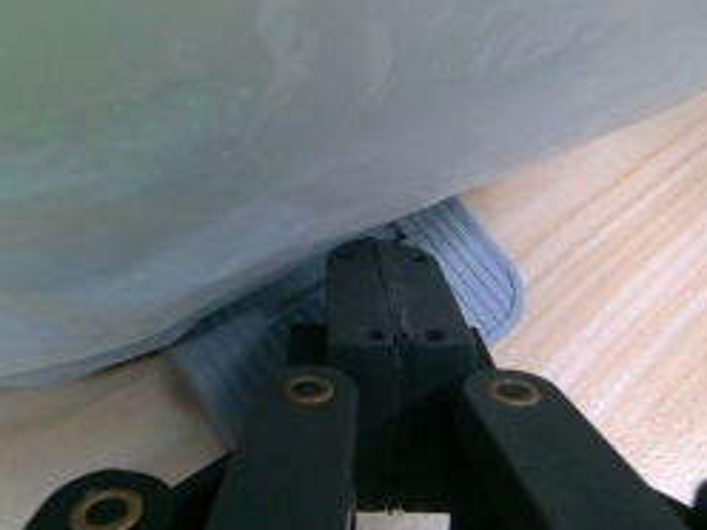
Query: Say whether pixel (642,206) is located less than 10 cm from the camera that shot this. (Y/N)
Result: N
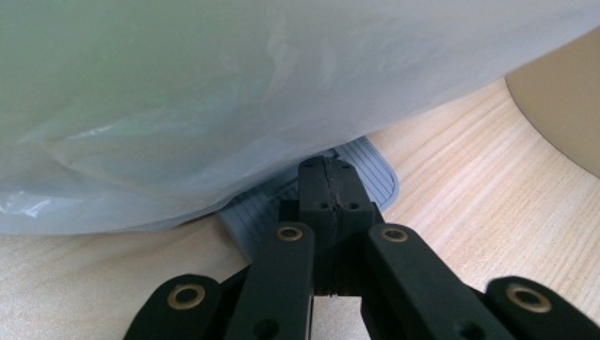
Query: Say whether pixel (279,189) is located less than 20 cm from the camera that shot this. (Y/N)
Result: Y
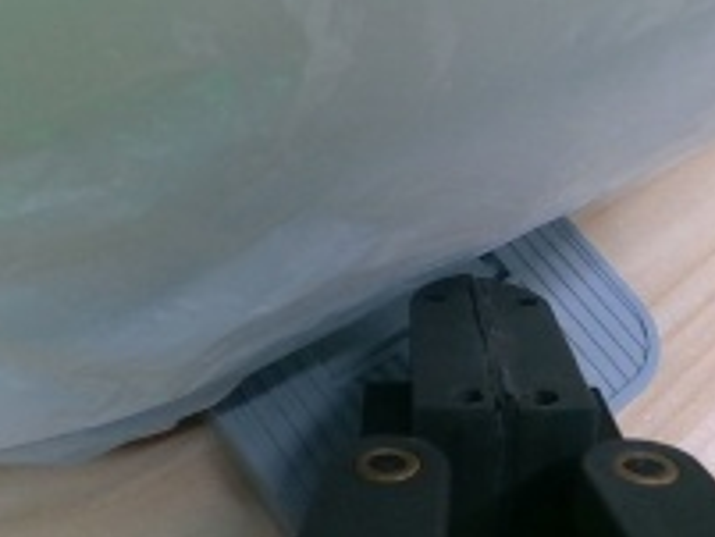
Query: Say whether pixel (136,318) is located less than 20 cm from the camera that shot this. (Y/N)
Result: Y
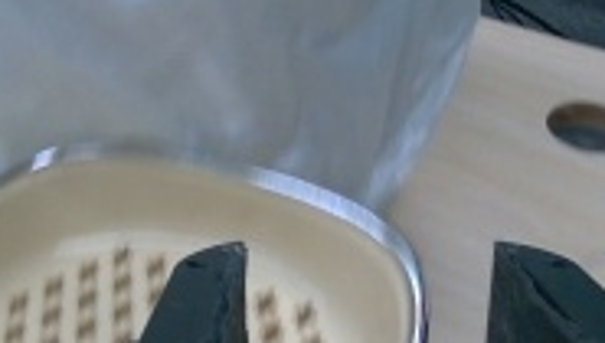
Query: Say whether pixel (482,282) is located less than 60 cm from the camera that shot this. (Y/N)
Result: Y
